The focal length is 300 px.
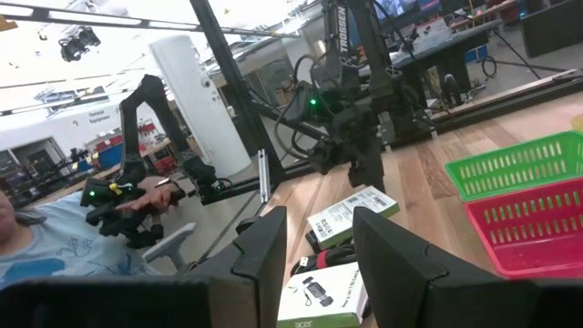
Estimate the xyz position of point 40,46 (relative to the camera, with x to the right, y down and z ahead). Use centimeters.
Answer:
(-300.5, -142.2, 348.7)

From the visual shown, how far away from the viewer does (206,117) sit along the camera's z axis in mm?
4147

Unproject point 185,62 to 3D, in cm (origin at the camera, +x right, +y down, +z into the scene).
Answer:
(-146.2, -141.2, 400.3)

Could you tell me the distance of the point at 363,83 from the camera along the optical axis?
21.69 inches

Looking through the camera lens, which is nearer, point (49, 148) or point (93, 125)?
point (49, 148)

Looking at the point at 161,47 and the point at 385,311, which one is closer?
the point at 385,311

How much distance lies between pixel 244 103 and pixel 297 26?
373.0 centimetres

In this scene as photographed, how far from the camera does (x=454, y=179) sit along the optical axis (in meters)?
0.39

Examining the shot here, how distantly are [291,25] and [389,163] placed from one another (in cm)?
393.8

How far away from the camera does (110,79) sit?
4023 mm

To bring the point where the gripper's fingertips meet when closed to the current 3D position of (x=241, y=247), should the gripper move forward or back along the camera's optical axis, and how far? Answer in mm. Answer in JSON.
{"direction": "back", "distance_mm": 37}

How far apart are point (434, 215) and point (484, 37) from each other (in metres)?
1.26

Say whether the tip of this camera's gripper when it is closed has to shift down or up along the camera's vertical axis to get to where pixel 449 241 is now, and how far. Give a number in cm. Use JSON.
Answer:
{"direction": "down", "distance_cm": 7.3}

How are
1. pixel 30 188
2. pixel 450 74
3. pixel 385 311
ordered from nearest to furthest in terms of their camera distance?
pixel 385 311 → pixel 450 74 → pixel 30 188

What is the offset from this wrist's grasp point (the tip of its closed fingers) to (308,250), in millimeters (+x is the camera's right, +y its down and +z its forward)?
(13, 112, 353)

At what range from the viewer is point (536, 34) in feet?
11.02

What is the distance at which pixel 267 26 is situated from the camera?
4069mm

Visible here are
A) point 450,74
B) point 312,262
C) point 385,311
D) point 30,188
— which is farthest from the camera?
point 30,188

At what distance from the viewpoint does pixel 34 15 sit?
278.4 centimetres

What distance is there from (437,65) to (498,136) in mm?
993

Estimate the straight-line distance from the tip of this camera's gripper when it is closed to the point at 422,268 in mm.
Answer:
49

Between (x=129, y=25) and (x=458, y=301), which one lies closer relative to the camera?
(x=458, y=301)

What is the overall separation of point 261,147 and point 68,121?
4.07 meters

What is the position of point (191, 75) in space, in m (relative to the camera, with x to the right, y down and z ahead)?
(-1.388, -1.250, 4.044)

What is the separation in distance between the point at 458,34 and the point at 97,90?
14.336ft

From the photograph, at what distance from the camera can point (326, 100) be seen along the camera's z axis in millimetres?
517

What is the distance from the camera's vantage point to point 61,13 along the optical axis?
295.6 cm
